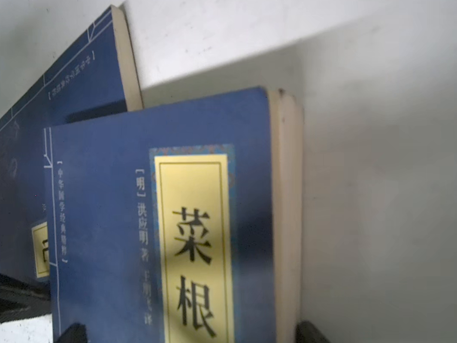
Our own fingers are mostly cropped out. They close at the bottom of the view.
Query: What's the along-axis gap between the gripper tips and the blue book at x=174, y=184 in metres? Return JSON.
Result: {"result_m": 0.024}
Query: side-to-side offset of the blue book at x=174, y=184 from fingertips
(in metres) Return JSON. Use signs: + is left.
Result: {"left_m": 0.006}
